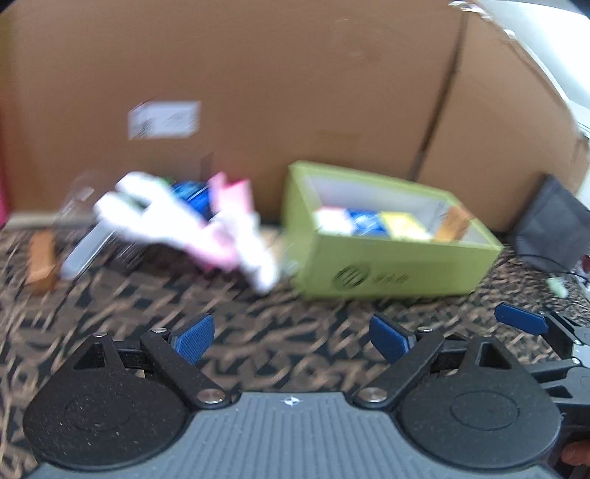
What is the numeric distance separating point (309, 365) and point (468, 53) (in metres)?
0.502

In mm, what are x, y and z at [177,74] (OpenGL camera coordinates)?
(-132, 203, -252)

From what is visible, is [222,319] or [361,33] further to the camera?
[361,33]

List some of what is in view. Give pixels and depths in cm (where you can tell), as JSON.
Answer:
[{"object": "blue carton", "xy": [365, 221], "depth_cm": 36.5}, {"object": "yellow carton", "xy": [404, 225], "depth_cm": 38.0}, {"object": "lime-green box", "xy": [398, 265], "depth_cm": 28.1}, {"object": "small brown carton", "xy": [42, 262]}, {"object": "white carton", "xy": [332, 219], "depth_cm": 34.8}, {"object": "upright copper carton", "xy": [452, 223], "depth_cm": 33.2}]

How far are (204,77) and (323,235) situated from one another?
23.0cm

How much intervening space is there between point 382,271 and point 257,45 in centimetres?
29.6

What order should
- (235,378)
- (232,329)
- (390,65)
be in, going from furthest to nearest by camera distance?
1. (390,65)
2. (232,329)
3. (235,378)

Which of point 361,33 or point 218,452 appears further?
point 361,33

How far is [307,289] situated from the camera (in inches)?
10.97

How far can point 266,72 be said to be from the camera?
0.913 ft

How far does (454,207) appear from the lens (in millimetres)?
327

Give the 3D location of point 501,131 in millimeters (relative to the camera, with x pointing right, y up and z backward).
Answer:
(418, 234, -388)

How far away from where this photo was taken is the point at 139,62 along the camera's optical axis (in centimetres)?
22.6

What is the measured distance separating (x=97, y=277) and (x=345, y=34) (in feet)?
1.328

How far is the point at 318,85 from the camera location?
11.91 inches

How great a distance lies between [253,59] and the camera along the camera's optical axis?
0.264 meters

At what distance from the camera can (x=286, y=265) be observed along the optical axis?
0.310 meters

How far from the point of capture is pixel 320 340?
24.2cm
